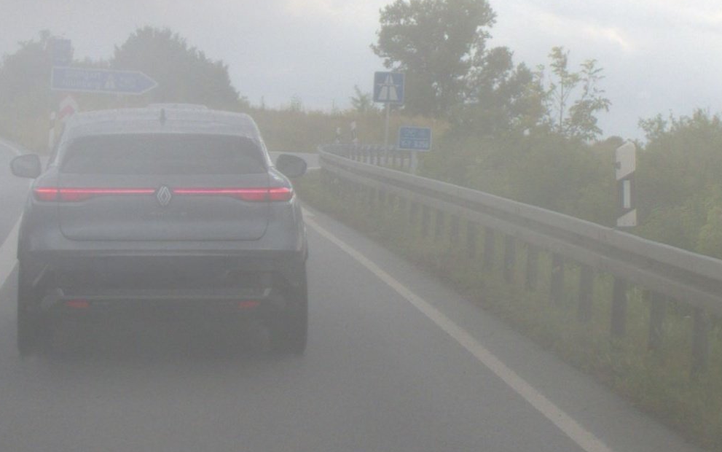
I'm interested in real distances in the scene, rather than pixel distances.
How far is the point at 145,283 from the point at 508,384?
208 cm

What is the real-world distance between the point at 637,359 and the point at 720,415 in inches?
107

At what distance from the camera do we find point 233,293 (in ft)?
45.6

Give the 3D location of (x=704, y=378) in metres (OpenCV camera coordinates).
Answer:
(1.98, 0.87, 14.50)

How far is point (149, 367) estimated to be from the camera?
1391 cm

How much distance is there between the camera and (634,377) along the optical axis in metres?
14.5

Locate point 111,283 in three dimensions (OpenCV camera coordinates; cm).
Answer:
(-139, 32, 1387)

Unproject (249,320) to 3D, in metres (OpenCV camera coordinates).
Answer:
(-0.62, 0.52, 13.95)

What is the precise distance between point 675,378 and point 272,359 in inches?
87.2

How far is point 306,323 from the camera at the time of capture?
45.8ft

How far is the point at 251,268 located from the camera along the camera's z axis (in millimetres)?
13938

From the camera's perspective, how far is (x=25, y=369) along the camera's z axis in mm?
13812

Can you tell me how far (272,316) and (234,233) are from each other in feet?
1.66

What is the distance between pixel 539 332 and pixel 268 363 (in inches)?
138

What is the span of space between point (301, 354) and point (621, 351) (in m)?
2.91

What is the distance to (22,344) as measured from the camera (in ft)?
45.3

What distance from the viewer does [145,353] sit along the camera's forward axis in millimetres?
13903

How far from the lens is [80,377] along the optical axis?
13.8 metres
